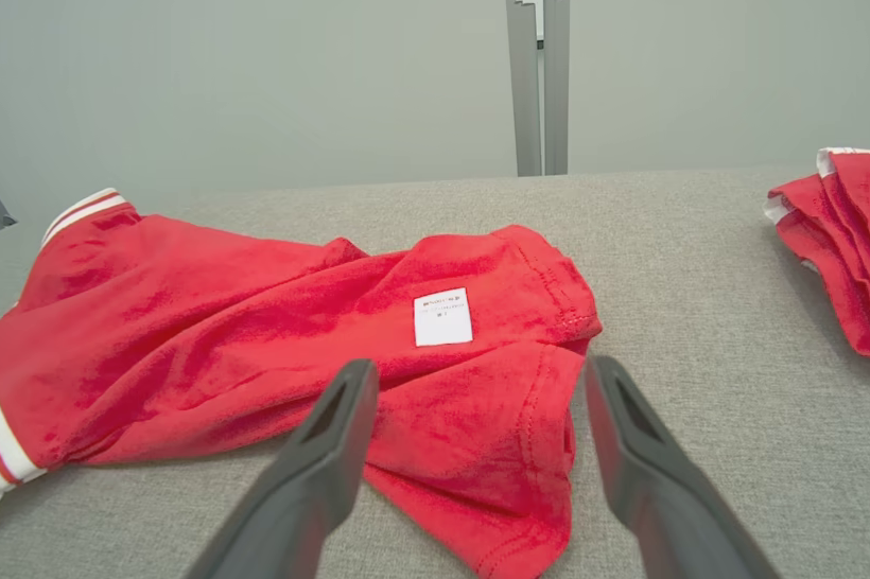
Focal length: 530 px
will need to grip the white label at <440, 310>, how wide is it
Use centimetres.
2.6 centimetres
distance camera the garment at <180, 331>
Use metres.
0.275 metres
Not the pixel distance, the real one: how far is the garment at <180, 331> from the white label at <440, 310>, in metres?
0.141 metres
